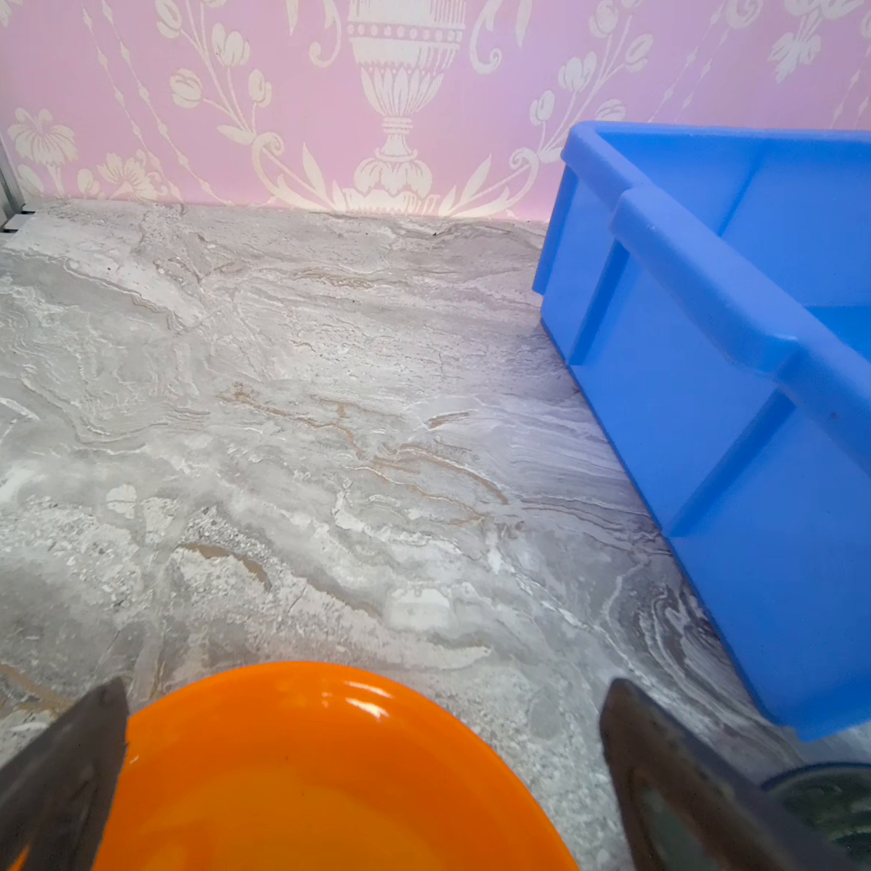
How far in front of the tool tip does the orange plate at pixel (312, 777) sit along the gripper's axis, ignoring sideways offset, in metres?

about 0.015 metres

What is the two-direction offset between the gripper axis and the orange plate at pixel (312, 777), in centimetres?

left by 1.4 centimetres, down by 5.0 centimetres

